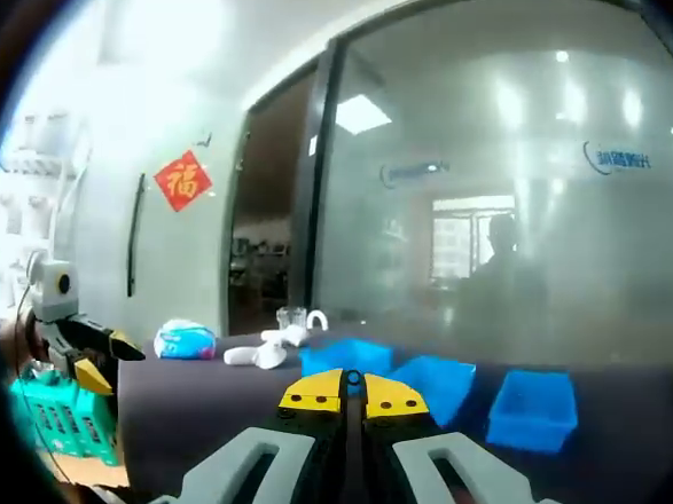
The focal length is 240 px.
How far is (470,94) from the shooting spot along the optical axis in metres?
0.547

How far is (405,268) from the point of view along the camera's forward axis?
68.3 centimetres

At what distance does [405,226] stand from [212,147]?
152.4 cm

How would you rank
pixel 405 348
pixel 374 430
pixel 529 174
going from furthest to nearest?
pixel 405 348, pixel 529 174, pixel 374 430

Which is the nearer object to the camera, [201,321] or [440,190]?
[440,190]

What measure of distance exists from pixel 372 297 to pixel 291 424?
2.333ft

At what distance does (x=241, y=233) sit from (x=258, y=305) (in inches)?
19.54

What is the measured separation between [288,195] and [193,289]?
3.071 feet

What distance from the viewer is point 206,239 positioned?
4.921 feet

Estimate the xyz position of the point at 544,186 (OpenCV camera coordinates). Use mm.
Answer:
(503, -170, 419)

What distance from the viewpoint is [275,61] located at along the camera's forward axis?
53.06 inches

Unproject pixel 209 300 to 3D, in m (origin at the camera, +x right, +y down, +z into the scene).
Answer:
(-0.891, 0.328, 1.502)

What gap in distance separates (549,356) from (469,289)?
0.955 feet

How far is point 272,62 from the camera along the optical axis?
4.534ft

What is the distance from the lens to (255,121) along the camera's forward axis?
5.196ft

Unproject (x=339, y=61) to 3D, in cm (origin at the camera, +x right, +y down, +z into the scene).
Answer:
(-1.0, -98.8, 97.3)

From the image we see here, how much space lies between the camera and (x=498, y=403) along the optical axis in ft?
0.717

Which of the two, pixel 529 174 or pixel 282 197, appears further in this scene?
pixel 282 197

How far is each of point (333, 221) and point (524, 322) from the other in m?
0.706

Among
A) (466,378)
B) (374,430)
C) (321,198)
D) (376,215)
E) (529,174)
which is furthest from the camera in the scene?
(321,198)

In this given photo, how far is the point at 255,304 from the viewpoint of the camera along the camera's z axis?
1432 millimetres

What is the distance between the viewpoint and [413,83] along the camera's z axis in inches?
27.06

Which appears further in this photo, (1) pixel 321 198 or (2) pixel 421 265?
(1) pixel 321 198
